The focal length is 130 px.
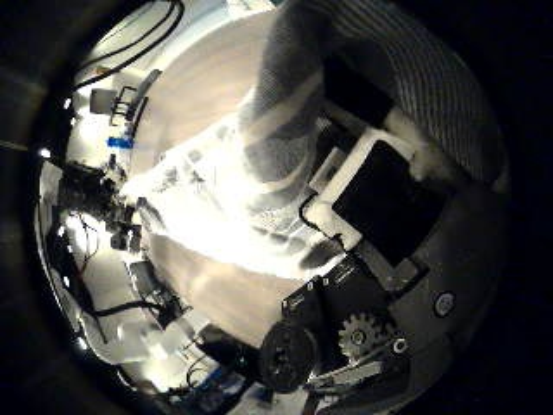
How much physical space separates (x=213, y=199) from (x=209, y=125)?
15.9 centimetres

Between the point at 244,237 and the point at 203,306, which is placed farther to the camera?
the point at 203,306

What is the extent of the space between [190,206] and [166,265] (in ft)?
1.137

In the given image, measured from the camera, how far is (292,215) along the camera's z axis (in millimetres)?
166

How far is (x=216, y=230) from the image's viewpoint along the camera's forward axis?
0.226 metres

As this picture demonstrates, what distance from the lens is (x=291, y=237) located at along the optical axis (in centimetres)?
17.2

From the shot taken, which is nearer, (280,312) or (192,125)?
(280,312)

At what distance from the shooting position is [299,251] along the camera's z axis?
167 mm

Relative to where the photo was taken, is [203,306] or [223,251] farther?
[203,306]

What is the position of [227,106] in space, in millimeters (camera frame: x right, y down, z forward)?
(-88, -193, 211)

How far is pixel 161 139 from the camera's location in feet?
1.103

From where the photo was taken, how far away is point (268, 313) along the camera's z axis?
0.212 meters

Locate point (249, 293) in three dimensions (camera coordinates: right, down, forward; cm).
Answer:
(-4.4, 17.5, 22.4)

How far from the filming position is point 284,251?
17.5cm

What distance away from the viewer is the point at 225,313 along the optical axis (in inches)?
10.57

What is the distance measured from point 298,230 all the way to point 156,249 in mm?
592

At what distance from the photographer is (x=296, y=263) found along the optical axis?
0.555 feet

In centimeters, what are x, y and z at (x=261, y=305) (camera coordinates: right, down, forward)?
(-2.0, 19.9, 21.6)

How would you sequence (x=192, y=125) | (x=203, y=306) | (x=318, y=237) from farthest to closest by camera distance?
(x=203, y=306), (x=192, y=125), (x=318, y=237)

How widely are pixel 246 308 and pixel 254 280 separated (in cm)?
9.4

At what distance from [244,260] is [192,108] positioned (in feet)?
1.264

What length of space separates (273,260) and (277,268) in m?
0.014

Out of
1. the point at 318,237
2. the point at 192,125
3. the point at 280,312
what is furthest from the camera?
the point at 192,125
